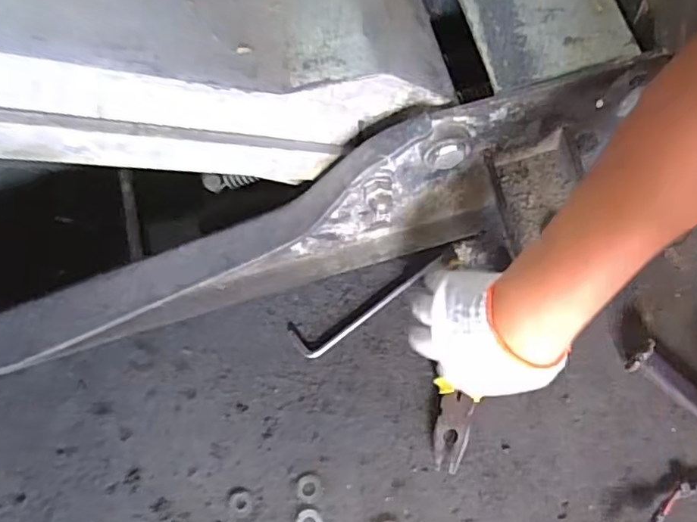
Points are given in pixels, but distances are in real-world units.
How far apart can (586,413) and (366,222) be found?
0.269m

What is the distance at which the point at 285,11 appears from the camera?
438 millimetres

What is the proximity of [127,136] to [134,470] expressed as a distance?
313 mm

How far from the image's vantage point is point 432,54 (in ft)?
1.535

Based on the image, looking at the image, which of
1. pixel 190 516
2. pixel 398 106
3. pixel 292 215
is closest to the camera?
pixel 398 106

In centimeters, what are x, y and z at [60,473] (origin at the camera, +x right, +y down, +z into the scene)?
(-25.3, 19.4, 58.3)

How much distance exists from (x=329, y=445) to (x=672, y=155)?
379 mm

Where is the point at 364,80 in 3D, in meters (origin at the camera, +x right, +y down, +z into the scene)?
(0.014, -0.122, 0.418)

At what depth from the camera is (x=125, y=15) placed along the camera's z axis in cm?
39.2

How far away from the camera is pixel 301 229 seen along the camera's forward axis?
48.7 cm

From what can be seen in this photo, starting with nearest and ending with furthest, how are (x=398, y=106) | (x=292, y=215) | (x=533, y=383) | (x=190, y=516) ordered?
(x=533, y=383)
(x=398, y=106)
(x=292, y=215)
(x=190, y=516)

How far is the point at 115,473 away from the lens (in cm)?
57.2

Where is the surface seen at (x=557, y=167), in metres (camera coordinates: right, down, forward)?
(0.182, -0.081, 0.501)

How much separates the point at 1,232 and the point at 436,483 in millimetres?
506

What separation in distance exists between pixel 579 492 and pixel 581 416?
0.220ft

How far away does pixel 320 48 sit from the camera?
1.382 ft

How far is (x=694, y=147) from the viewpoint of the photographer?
324 millimetres

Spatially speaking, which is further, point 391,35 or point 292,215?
point 292,215

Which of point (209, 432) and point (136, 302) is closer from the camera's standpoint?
point (136, 302)

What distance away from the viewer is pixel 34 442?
1.973 feet

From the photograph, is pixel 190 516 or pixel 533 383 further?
pixel 190 516

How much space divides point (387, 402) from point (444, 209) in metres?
0.191

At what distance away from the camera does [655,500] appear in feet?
1.564
